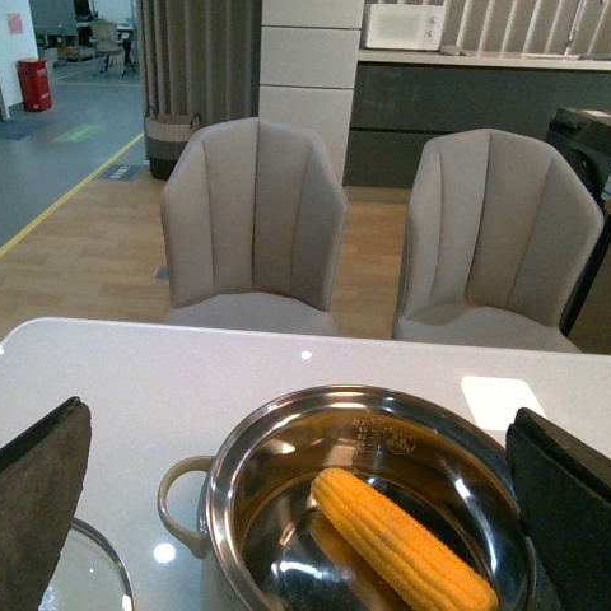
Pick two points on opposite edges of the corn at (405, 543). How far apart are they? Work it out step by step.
Real span ≈ 5.0 cm
Edges: (379, 574), (422, 525)
Apparent span = √((422 − 379)² + (574 − 525)²) = 65 px
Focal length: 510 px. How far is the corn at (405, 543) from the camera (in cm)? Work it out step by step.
Distance = focal length × real span ÷ apparent span = 510 × 5.0 ÷ 65 = 39.2 cm
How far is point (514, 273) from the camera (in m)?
1.35
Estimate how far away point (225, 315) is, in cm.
138.6
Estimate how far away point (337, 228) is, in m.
1.28
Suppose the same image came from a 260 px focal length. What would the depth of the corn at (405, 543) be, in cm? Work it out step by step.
Distance = focal length × real span ÷ apparent span = 260 × 5.0 ÷ 65 = 20.0 cm
